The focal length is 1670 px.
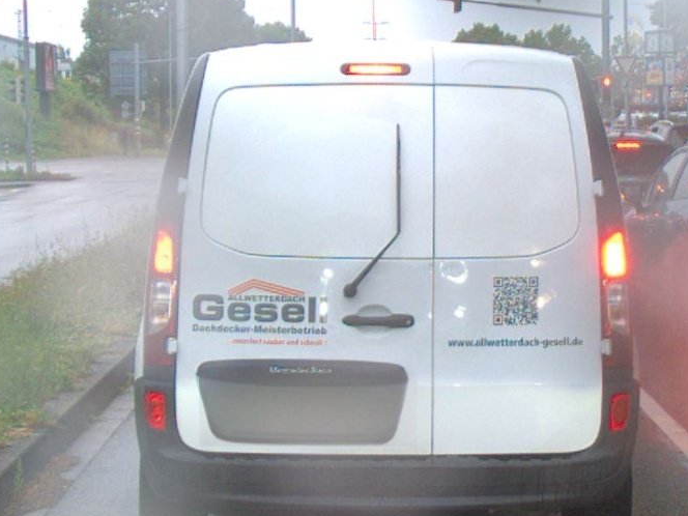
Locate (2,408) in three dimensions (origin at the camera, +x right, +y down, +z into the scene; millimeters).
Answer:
(-1489, 624, 7458)

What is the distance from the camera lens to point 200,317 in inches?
218

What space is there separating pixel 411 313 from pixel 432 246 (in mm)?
219

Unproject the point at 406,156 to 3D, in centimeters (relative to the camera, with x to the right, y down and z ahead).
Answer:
(21, -32, 547)

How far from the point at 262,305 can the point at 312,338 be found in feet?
0.63

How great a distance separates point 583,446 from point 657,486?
10.4 inches

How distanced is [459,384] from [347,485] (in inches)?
18.7

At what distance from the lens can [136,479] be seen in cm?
550

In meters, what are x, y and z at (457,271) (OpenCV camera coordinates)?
(0.37, 0.05, 5.48)

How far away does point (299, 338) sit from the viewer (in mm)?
5487

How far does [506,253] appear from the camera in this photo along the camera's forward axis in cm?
550

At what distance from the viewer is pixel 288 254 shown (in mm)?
5498

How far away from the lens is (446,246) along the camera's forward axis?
5.49 m

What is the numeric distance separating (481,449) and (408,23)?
134 cm

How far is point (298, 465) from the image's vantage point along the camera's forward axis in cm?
547

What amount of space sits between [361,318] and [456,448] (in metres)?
0.51

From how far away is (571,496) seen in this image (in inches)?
215

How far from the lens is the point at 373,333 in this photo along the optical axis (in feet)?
18.0
